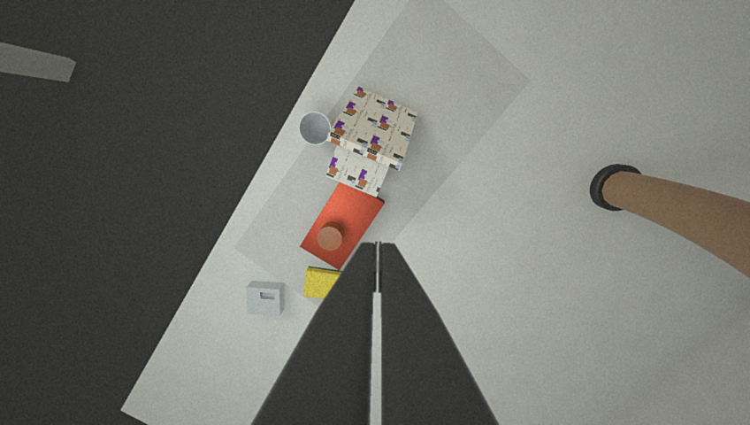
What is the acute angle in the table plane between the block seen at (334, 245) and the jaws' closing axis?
about 58 deg

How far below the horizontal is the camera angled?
about 75 deg

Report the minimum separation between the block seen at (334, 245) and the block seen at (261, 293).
about 11 cm

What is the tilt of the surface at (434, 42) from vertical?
about 90 deg

